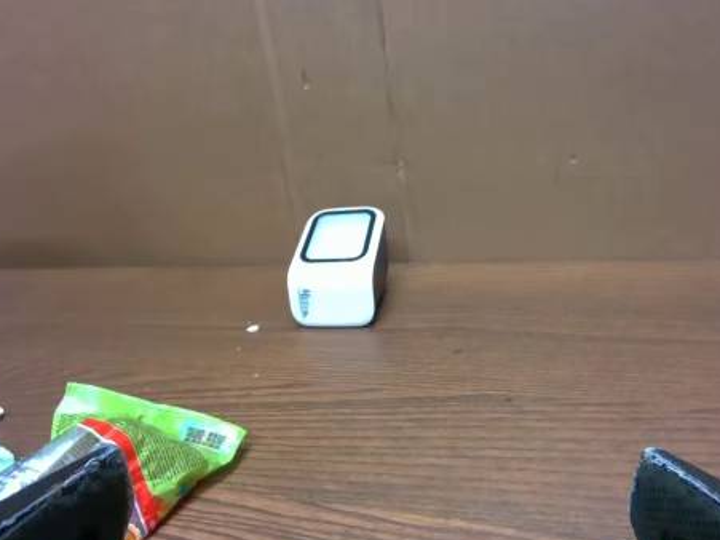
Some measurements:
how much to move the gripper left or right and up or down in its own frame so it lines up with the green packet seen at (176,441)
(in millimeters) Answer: It's 142 mm left and 177 mm down.
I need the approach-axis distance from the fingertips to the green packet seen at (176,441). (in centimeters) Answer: 20.9 cm forward.
